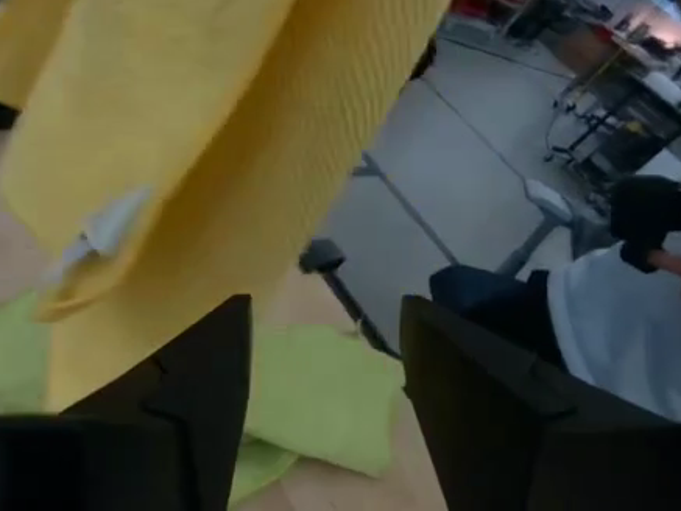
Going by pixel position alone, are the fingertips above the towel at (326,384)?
Yes.
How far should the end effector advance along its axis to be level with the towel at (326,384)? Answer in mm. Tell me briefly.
Roughly 196 millimeters.
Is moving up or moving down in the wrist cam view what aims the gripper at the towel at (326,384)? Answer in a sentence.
I'd say down.
